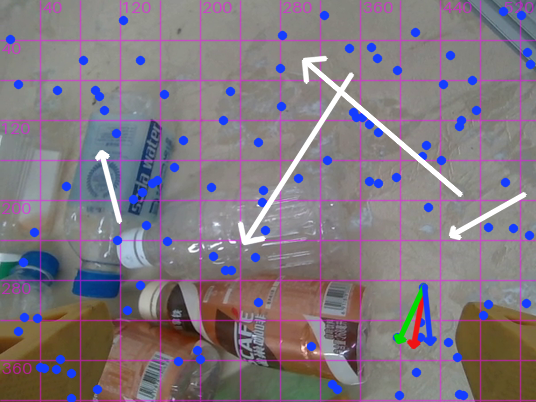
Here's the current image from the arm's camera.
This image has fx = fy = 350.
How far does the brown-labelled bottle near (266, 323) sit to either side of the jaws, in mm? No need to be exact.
11 left
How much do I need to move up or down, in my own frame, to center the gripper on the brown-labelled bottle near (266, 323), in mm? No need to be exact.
88 down
